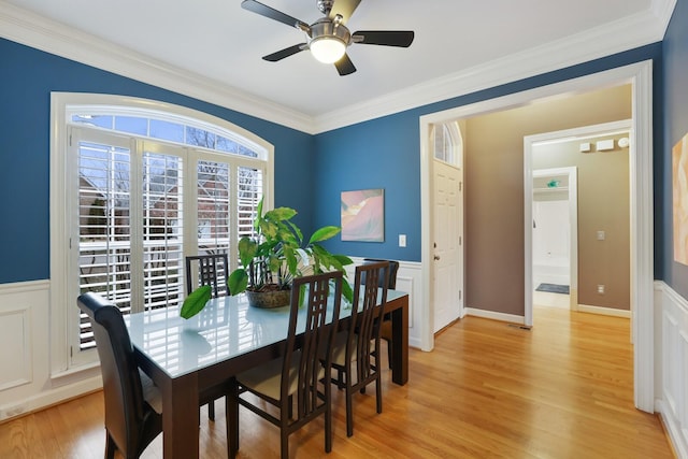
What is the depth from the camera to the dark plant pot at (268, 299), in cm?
220.7
